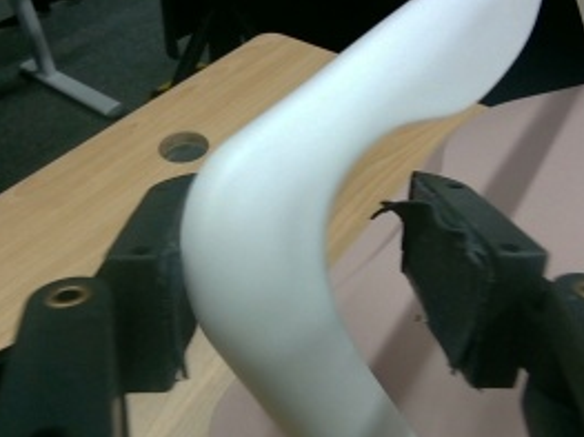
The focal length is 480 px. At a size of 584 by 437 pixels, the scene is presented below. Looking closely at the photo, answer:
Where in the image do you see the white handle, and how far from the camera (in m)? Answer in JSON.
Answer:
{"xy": [292, 247], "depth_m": 0.088}

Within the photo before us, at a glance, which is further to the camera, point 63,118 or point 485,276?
point 63,118

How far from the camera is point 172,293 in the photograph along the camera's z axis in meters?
0.078

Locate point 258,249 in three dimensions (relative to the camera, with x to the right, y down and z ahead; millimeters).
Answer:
(-6, 5, 85)

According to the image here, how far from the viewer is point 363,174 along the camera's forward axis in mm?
453

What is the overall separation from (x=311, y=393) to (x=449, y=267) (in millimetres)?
36

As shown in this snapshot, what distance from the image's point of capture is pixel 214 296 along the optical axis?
85mm

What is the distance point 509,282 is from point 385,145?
0.419 metres

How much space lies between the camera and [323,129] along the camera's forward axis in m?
0.093

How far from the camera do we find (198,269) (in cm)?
8.4

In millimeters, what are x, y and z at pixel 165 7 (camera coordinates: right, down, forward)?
(-368, -612, 1388)

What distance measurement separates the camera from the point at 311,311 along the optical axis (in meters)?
0.090

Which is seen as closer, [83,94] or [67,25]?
[83,94]

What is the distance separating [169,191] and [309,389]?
4.9cm

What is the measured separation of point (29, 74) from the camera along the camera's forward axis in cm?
167.9

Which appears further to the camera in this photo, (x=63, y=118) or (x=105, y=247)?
(x=63, y=118)

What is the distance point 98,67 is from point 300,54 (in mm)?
1431

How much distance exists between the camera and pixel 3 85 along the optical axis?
1.677 meters
